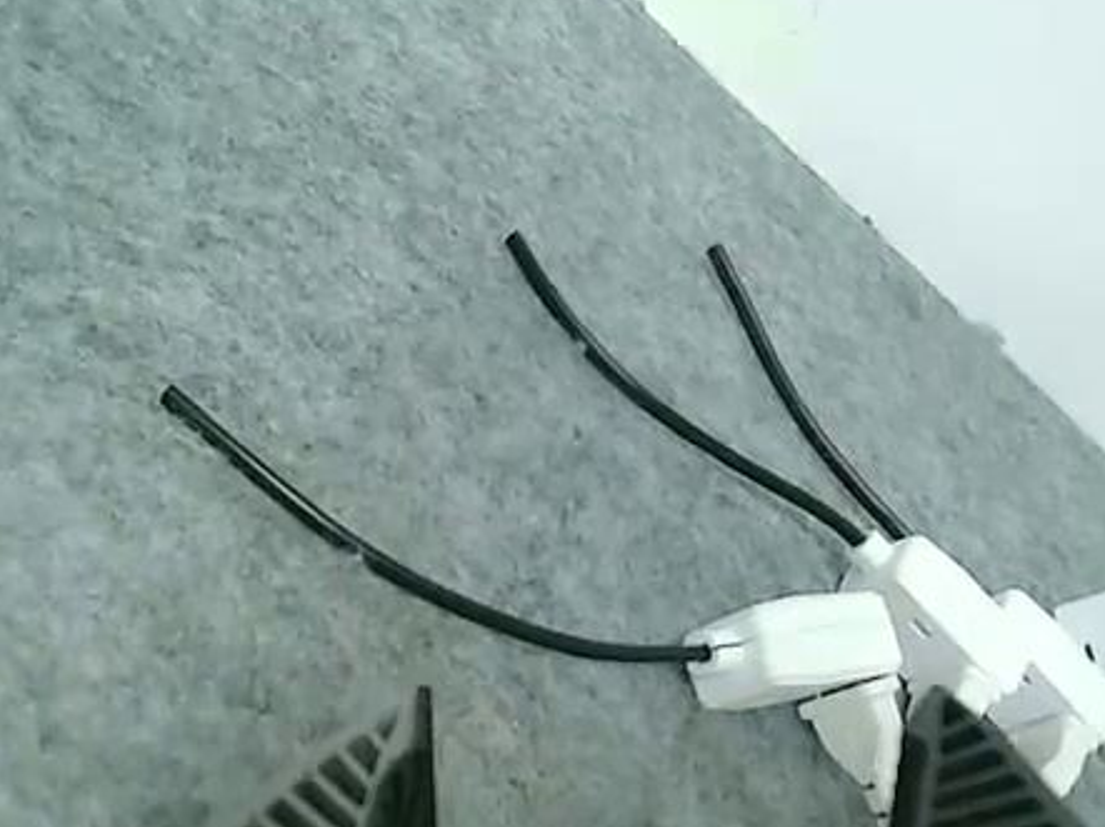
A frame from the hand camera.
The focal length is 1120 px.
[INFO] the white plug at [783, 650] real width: 2.4 centimeters.
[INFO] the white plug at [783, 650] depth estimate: 25.3 centimeters.
